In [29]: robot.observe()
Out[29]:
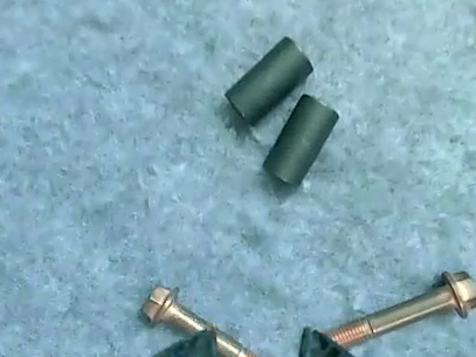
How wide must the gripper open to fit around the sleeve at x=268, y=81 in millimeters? 17mm
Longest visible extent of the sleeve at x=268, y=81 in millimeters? 34mm
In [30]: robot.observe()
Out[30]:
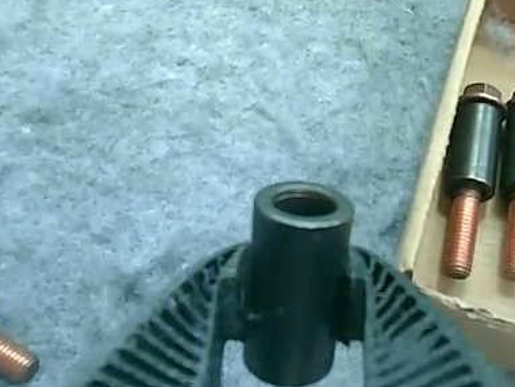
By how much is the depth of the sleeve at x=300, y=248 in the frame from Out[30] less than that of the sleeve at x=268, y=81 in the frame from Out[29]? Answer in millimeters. 98mm
